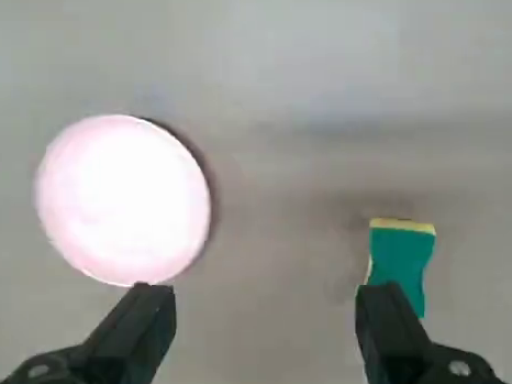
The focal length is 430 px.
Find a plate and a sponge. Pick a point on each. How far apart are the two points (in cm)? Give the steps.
Plate: pixel (122, 199), depth ≈ 49.0 cm
Sponge: pixel (399, 258), depth ≈ 44.7 cm
Offset across the image ≈ 31.5 cm
Depth offset = 49.0 − 44.7 = 4.3 cm
Distance = √(offset across the image² + depth offset²) = √(31.5² + 4.3²) = 31.8 cm
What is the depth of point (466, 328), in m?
0.48
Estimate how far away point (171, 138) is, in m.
0.46
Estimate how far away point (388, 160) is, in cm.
45.3
